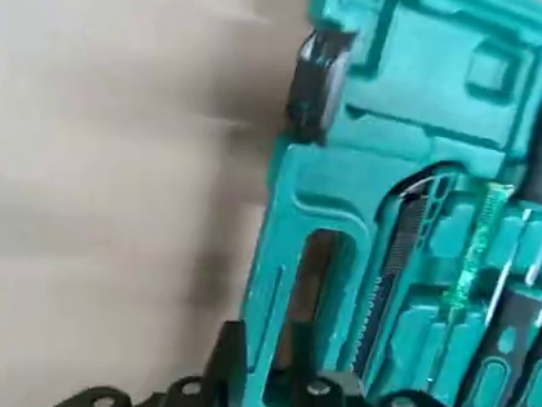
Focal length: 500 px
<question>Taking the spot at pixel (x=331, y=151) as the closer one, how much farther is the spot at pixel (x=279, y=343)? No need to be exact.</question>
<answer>approximately 4 cm</answer>
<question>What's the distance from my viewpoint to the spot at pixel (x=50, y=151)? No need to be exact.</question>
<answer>approximately 22 cm</answer>
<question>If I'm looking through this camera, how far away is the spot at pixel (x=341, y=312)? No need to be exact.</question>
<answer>approximately 26 cm</answer>
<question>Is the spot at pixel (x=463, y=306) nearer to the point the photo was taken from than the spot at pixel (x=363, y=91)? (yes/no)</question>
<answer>no</answer>
